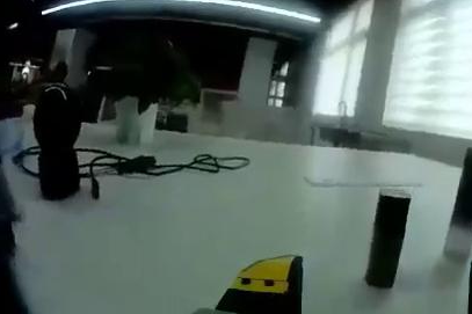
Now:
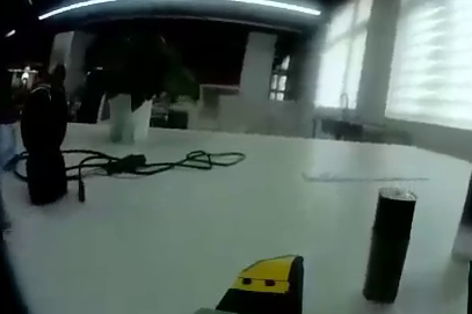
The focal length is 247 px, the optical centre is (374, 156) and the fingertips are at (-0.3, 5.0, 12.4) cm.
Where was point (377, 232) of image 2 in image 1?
[378, 227]
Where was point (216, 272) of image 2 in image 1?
[220, 271]
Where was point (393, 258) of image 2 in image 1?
[391, 252]
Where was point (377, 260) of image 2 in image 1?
[377, 252]
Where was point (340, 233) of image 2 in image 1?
[338, 236]
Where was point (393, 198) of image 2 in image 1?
[391, 198]
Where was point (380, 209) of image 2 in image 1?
[381, 206]
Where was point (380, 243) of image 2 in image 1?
[381, 237]
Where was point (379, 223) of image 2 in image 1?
[380, 219]
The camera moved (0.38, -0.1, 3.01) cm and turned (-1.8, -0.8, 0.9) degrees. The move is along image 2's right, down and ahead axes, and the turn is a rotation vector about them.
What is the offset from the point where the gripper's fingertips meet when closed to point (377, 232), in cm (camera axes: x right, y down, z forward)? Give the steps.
In image 1: (378, 227)
Lens distortion: too large to triangulate
Estimated depth ≈ 14.7 cm
Right of the camera ≈ 0.2 cm
Down from the camera ≈ 4.7 cm
Offset = (right, down, depth) - fingertips = (0.2, 4.7, 14.7) - (-0.3, 5.0, 12.4) = (0.5, -0.3, 2.3) cm
Would the fingertips close on that exact spot? no
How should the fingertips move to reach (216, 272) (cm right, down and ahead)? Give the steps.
In image 1: (220, 271)
Lens distortion: too large to triangulate
Estimated depth ≈ 14.9 cm
Right of the camera ≈ -12.5 cm
Down from the camera ≈ 9.2 cm
Offset = (right, down, depth) - fingertips = (-12.5, 9.2, 14.9) - (-0.3, 5.0, 12.4) = (-12.2, 4.2, 2.5) cm
Would the fingertips close on that exact spot? no
